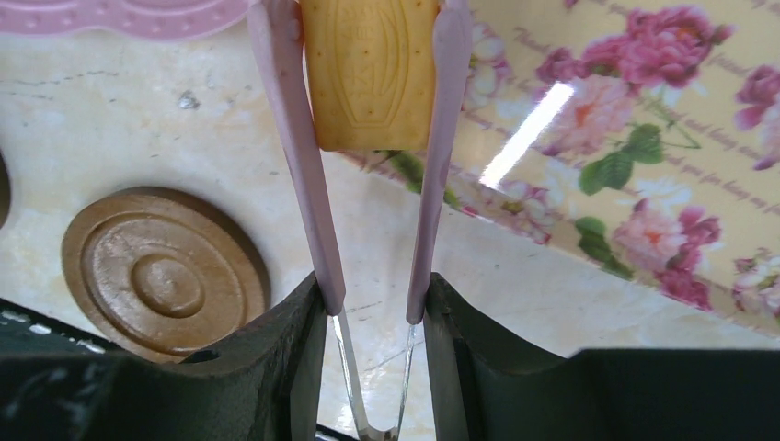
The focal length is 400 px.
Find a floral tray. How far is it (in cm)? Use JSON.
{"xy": [615, 156], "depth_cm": 16.8}
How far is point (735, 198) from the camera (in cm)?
17.1
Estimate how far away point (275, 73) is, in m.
0.093
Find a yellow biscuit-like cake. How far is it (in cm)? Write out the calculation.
Position in the image: (369, 36)
Edges: (308, 75), (434, 75)
Apparent size = 434 - 308 = 126 px
Real size ≈ 3.1 cm
Depth = focal length * real size / apparent size = 400 * 3.1 / 126 = 9.8 cm
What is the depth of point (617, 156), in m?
0.168
